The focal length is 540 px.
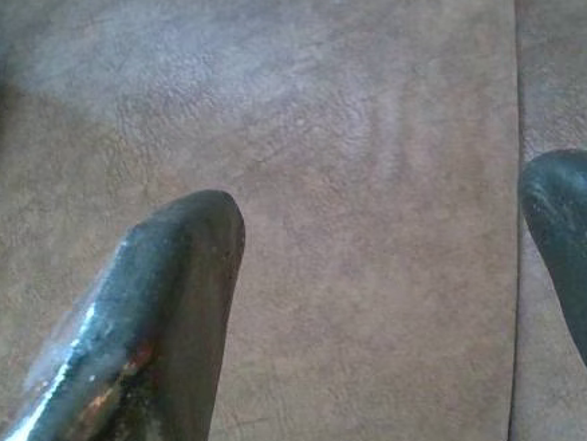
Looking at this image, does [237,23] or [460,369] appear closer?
[460,369]

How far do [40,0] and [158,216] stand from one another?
1.168 feet

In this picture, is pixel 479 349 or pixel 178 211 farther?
pixel 479 349

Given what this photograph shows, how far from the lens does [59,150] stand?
0.31 meters

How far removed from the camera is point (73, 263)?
0.923 feet

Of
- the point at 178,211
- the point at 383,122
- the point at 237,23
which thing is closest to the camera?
the point at 178,211

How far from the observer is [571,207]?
0.264 feet

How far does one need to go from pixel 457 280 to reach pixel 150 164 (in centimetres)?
17.4

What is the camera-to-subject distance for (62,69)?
0.34 meters

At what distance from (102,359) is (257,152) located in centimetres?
23.9

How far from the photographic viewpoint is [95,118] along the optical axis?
12.38 inches

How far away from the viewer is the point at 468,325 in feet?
0.85

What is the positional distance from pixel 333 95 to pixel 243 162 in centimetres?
6.5

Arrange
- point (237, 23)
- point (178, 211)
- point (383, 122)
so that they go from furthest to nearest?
1. point (237, 23)
2. point (383, 122)
3. point (178, 211)

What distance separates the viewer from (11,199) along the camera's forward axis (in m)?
0.30

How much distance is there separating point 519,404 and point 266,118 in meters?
0.20

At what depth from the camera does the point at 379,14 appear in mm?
330

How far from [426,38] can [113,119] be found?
0.19 m

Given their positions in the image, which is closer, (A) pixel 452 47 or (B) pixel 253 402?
(B) pixel 253 402

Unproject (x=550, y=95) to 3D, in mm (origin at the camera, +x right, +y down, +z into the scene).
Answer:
(149, -73, 301)

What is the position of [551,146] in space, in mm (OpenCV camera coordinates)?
(143, -41, 287)

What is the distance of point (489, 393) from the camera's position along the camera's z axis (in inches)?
9.93

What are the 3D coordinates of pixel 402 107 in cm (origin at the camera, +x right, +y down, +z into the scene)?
(6.2, -6.4, 29.9)
